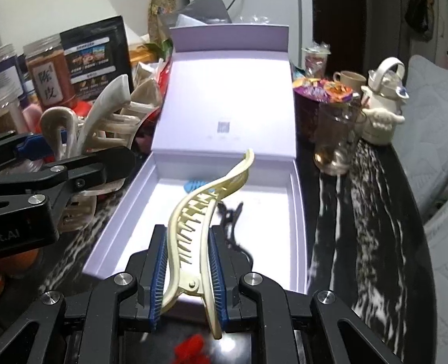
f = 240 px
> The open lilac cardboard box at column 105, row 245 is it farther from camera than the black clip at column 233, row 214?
no
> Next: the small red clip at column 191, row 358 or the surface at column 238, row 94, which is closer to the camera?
the small red clip at column 191, row 358
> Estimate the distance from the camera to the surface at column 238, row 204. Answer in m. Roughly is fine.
about 0.36 m
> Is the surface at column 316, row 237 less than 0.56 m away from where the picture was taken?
yes
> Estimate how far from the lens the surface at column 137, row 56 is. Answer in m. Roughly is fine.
about 0.54 m
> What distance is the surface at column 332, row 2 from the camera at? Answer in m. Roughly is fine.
about 2.52 m
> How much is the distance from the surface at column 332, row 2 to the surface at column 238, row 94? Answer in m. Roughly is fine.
about 3.58 m
